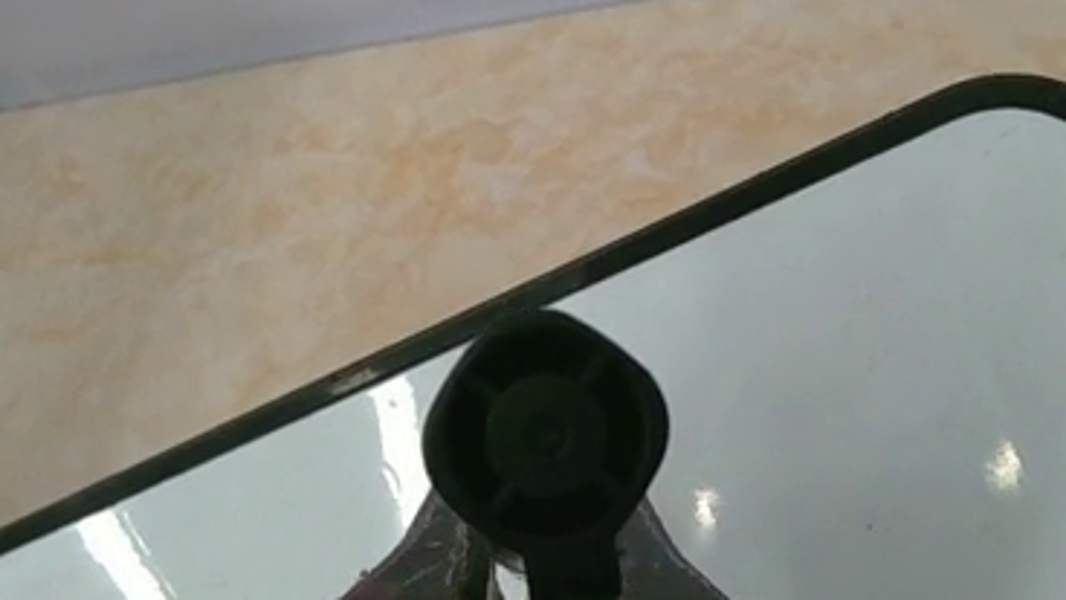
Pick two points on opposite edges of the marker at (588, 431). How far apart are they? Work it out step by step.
Real size ≈ 1.8 cm
Edges: (475, 530), (652, 376)
Size in the image = √((652 - 475)² + (530 - 376)²) = 235 px
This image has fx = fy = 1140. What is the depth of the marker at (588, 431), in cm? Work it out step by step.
Distance = focal length × real size / size in the image = 1140 × 1.8 / 235 = 8.7 cm
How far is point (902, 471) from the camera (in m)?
0.205
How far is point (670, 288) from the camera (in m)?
0.209
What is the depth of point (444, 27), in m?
0.639
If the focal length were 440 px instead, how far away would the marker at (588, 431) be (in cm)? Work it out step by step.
Distance = focal length × real size / size in the image = 440 × 1.8 / 235 = 3.4 cm
